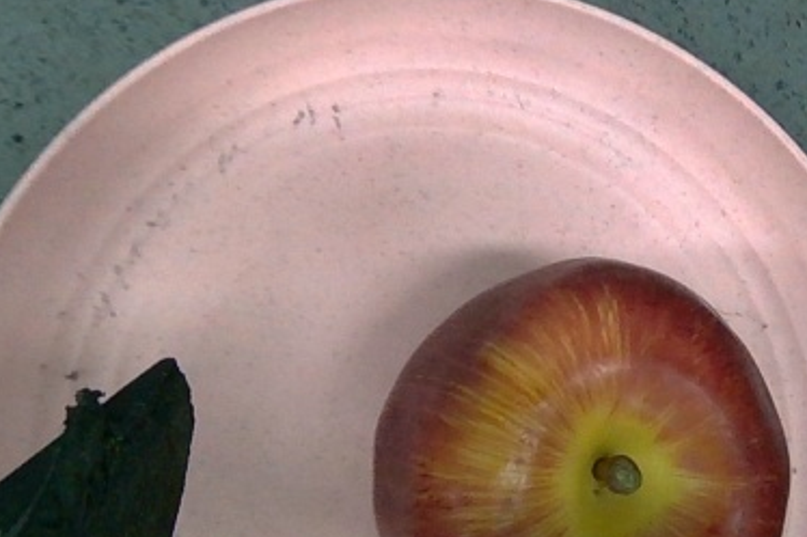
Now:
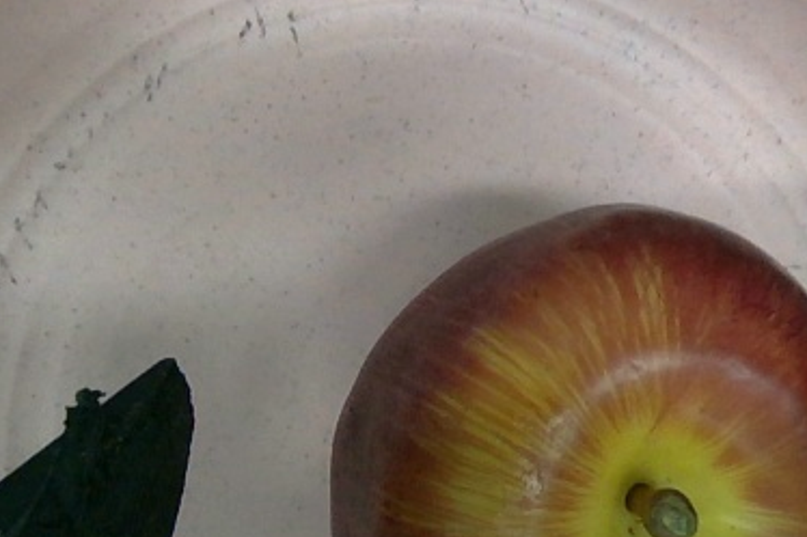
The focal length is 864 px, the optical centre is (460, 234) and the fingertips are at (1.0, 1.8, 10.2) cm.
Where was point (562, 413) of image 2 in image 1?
[547, 400]
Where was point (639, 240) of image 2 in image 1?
[602, 281]
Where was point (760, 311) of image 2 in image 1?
[686, 332]
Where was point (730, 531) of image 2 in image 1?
[665, 488]
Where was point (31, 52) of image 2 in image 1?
[135, 135]
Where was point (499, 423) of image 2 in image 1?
[503, 406]
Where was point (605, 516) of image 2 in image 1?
[577, 475]
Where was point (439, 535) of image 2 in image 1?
[459, 484]
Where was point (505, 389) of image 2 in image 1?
[508, 382]
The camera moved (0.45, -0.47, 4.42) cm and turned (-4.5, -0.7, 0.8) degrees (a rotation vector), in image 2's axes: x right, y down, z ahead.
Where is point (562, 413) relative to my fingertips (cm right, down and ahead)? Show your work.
In image 1: (547, 400)
Lens distortion: small
Corrected for the turn = (547, 400) rotated by (4.5, 0.7, -0.8) degrees = (558, 329)
Parallax in y = 329 − 413 = -84 px
Pixels from centre = 329 − 234 = 95 px
Depth = (focal length × move down − pixels from centre × move ahead) ÷ parallax = (864 × (-0.47) − 95 × 4.42) ÷ (-84) = (-406.08 − 419.9) ÷ (-84) = -825.98 ÷ (-84) = 9.8 cm
Right of the camera = (x − centre x) × depth ÷ focal length = (562 − 460) × 9.8 ÷ 864 = 1.2 cm
Down from the camera = (y − centre y) × depth ÷ focal length = (413 − 234) × 9.8 ÷ 864 = 2.0 cm
From the fingertips = (right, down, depth) − fingertips = (1.2, 2.0, 9.8) − (1.0, 1.8, 10.2) = (0.2, 0.2, -0.4) cm
Between the fingers? yes
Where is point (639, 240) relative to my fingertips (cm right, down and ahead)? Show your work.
In image 1: (602, 281)
Lens distortion: small
Corrected for the turn = (602, 281) rotated by (4.5, 0.7, -0.8) degrees = (613, 211)
Parallax in y = 211 − 240 = -29 px
Pixels from centre = 211 − 234 = -23 px
Depth = (focal length × move down − pixels from centre × move ahead) ÷ parallax = (864 × (-0.47) − (-23) × 4.42) ÷ (-29) = (-406.08 − (-101.66)) ÷ (-29) = -304.42 ÷ (-29) = 10.5 cm
Right of the camera = (x − centre x) × depth ÷ focal length = (639 − 460) × 10.5 ÷ 864 = 2.2 cm
Down from the camera = (y − centre y) × depth ÷ focal length = (240 − 234) × 10.5 ÷ 864 = 0.1 cm
From the fingertips = (right, down, depth) − fingertips = (2.2, 0.1, 10.5) − (1.0, 1.8, 10.2) = (1.2, -1.7, 0.3) cm
Between the fingers? maybe
